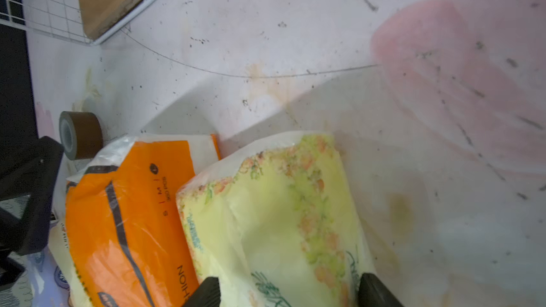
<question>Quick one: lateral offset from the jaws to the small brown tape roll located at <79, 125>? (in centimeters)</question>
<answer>left: 25.1 cm</answer>
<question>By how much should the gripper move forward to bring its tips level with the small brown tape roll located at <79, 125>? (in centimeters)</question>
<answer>18.5 cm</answer>
